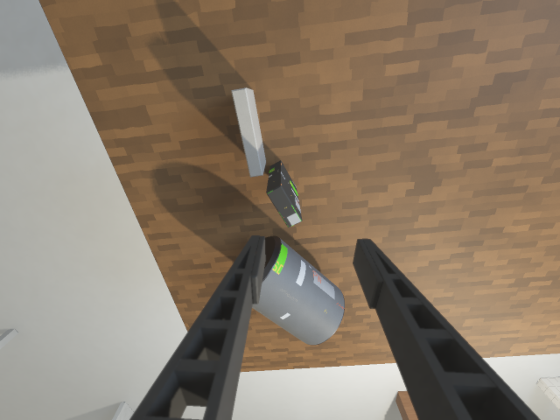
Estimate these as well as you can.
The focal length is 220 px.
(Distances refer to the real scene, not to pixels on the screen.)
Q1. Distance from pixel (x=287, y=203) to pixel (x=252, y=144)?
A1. ~5.3 cm

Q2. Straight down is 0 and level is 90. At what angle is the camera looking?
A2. ~27 deg

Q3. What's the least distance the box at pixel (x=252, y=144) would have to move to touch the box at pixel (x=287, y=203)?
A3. ~0.6 cm

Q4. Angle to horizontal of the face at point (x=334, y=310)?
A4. ~52 deg

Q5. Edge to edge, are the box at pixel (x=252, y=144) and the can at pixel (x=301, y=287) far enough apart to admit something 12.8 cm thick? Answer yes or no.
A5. no

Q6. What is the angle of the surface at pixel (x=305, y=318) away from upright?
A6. ~75 deg

